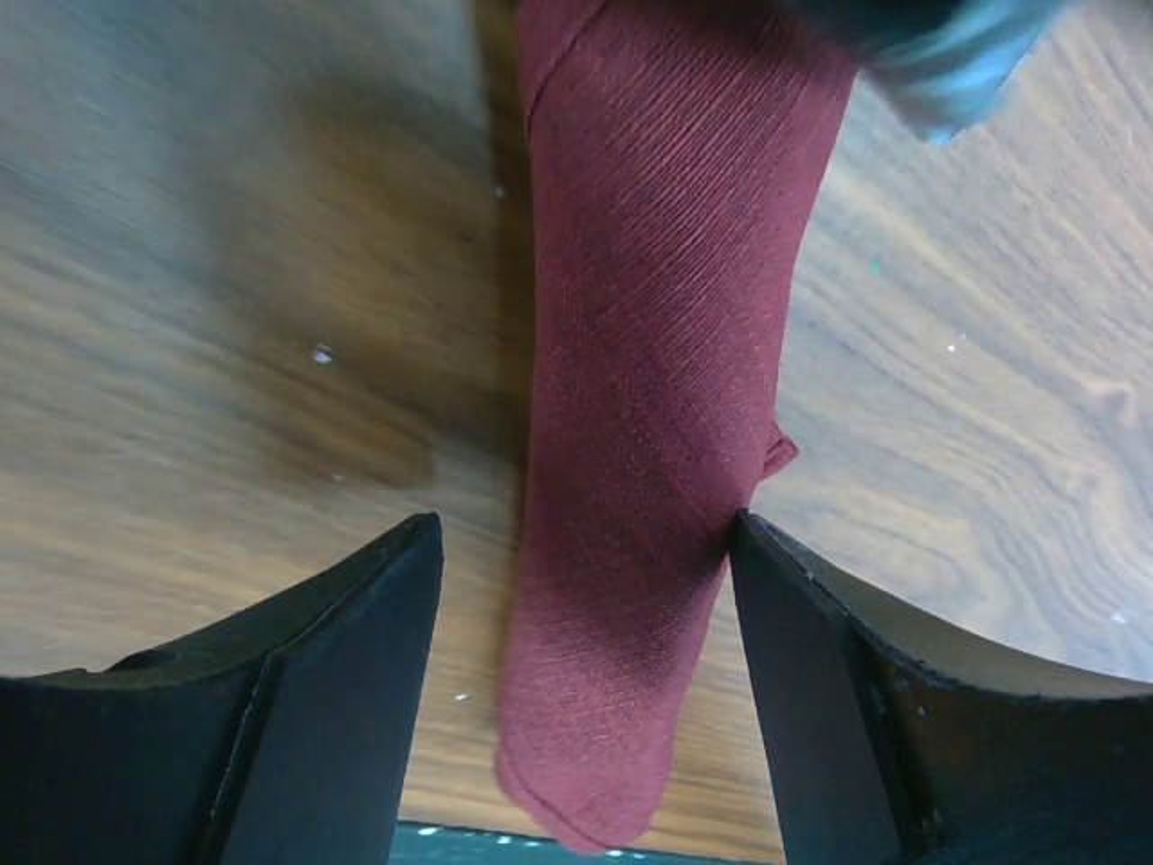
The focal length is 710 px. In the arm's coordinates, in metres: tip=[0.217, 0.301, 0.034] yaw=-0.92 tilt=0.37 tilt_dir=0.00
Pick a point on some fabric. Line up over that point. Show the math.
Fabric: pixel (681, 118)
Where the gripper would land: (584, 529)
Gap right in the image ≈ 0.014 m
Gap up in the image ≈ 0.080 m
Image right, in the arm's axes = (cos(yaw), sin(yaw)) = (cos(-0.92), sin(-0.92)) = (0.606, -0.796)
Image up, in the arm's axes = (-sin(yaw), cos(yaw)) = (0.796, 0.606)
Move = gap right × image right + gap up × image up = 0.014 × (0.606, -0.796) + 0.080 × (0.796, 0.606) = (0.072, 0.037) m
New position = tip + move = (0.217, 0.301) + (0.072, 0.037) = (0.289, 0.338) m
Length of the move = √(0.072² + 0.037²) = 0.081 m
Lined up to begin with (within 0.02 m)? 0.081 ≥ 0.02, so no
